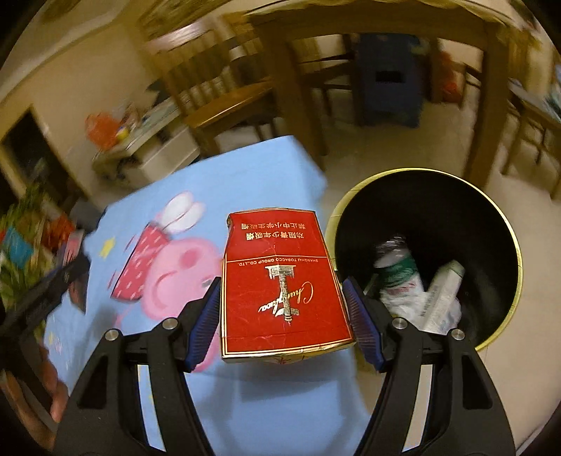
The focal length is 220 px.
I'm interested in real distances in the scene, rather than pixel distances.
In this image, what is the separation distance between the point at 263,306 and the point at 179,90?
1.14 metres

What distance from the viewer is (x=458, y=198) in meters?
0.23

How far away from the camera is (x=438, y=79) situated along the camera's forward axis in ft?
3.52

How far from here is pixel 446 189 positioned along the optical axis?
0.785ft

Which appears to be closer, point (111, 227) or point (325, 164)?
point (111, 227)

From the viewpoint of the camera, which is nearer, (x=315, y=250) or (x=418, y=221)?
(x=315, y=250)

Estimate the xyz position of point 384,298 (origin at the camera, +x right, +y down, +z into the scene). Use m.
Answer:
(0.166, 0.119, 0.313)

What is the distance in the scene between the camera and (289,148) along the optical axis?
0.31 meters

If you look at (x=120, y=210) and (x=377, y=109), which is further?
(x=377, y=109)

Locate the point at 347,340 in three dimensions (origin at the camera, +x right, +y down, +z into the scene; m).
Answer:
(0.028, 0.051, 0.083)

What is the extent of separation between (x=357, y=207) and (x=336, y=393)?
212 mm

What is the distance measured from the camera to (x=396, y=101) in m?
0.97

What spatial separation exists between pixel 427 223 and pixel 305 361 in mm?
283

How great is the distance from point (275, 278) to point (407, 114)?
1.37m

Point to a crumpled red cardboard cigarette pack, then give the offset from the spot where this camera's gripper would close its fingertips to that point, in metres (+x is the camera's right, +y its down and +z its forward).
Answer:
(285, 293), offset (0.000, -0.006, -0.034)

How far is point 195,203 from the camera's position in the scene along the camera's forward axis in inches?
11.24

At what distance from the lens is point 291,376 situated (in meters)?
0.12

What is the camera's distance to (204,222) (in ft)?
0.84
